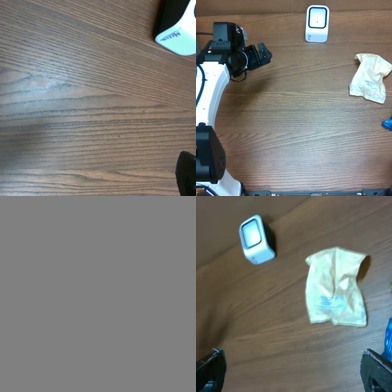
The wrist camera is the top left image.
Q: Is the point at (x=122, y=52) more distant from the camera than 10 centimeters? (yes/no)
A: yes
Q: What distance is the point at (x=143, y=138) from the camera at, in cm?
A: Approximately 31.0 centimeters.
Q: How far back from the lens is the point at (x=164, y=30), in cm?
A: Depth: 29.0 centimeters.
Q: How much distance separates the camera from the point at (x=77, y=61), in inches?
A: 9.8 inches, roughly.
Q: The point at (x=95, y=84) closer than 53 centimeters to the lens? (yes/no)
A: yes
